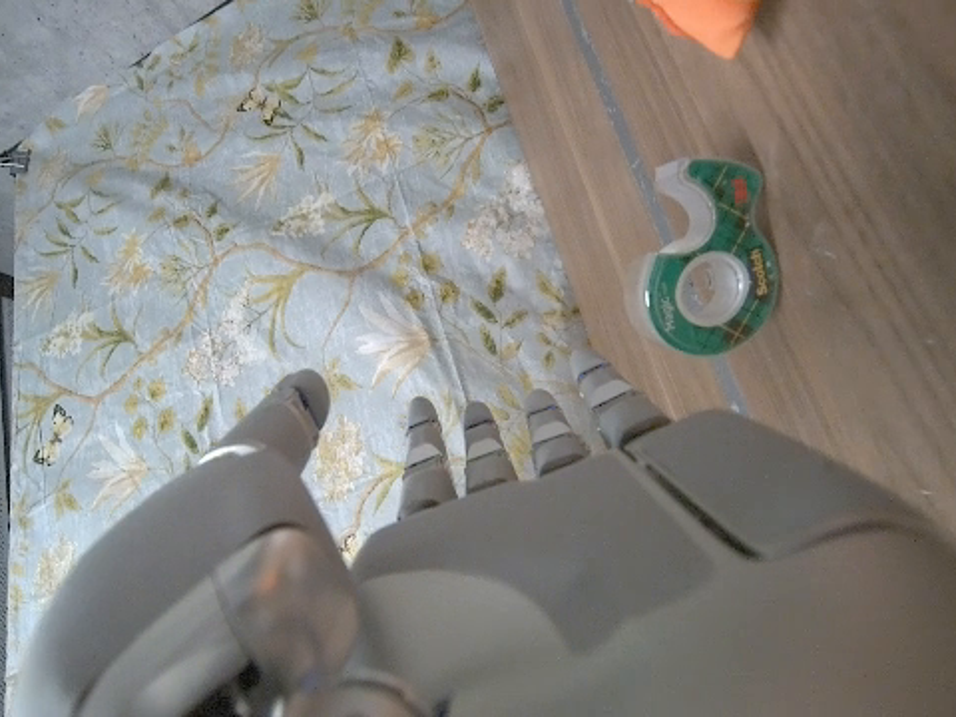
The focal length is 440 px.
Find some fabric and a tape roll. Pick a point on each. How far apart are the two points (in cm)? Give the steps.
Fabric: at (279, 212), depth ≈ 67.0 cm
Tape roll: at (704, 289), depth ≈ 19.7 cm
Gap across the image ≈ 38.5 cm
Depth gap = 67.0 - 19.7 = 47.3 cm
Total distance = √(gap across the image² + depth gap²) = √(38.5² + 47.3²) = 61.0 cm
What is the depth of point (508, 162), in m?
0.60
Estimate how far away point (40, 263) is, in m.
0.78
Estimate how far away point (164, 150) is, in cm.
77.4
